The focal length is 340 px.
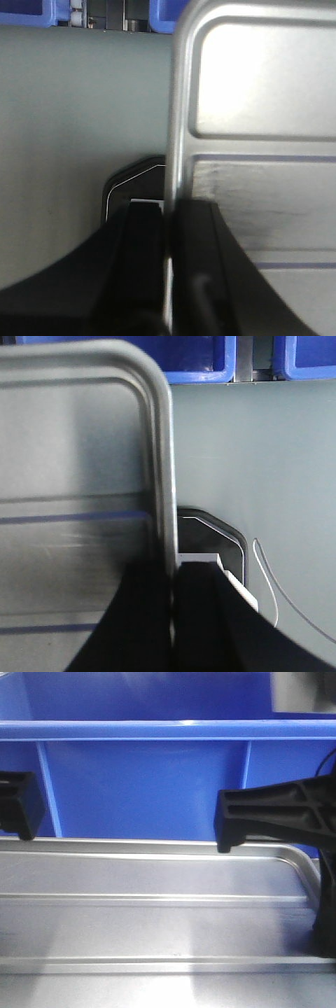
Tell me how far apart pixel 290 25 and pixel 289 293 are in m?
0.10

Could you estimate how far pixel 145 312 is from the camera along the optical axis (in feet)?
0.23

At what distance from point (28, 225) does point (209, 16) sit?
1.00 meters

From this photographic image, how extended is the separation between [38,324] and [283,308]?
44mm

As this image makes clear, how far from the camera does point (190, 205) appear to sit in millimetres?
112

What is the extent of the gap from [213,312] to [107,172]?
0.93 m

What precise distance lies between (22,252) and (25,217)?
12.0 centimetres

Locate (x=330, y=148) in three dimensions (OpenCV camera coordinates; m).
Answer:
(0.056, -0.007, 0.121)

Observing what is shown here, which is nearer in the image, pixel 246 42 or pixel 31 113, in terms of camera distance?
pixel 246 42

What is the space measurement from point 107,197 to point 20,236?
0.29m

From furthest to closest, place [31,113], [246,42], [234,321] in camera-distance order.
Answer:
[31,113], [246,42], [234,321]

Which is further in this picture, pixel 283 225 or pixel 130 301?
pixel 283 225

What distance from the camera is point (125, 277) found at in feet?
0.25

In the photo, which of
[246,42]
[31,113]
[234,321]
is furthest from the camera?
[31,113]

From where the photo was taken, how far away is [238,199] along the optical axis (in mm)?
124

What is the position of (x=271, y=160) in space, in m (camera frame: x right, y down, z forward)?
(0.036, -0.003, 0.120)

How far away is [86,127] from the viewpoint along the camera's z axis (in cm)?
87.5

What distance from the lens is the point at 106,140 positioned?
3.062 ft

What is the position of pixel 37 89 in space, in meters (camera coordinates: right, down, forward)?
(-0.350, -0.211, 0.918)

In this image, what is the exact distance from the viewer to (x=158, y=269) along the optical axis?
81 millimetres

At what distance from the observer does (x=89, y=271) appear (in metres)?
0.07

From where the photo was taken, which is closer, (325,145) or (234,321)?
(234,321)

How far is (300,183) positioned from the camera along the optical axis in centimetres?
12.4
